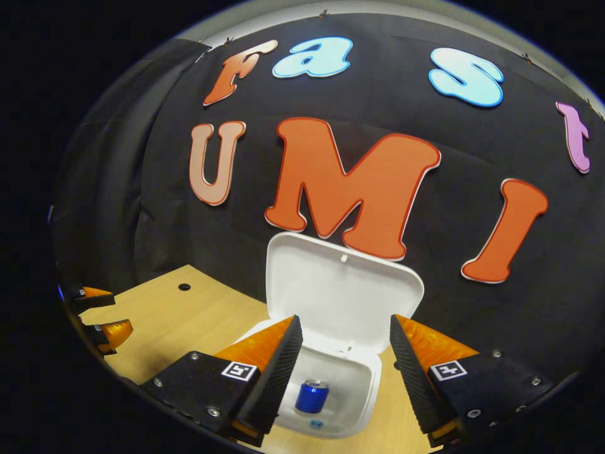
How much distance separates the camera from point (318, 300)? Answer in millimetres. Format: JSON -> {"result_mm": 236}
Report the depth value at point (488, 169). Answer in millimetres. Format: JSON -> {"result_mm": 254}
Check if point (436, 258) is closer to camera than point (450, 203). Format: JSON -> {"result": false}
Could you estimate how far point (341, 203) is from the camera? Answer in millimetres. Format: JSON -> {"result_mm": 412}
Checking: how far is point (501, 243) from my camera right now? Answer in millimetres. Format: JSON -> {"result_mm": 279}
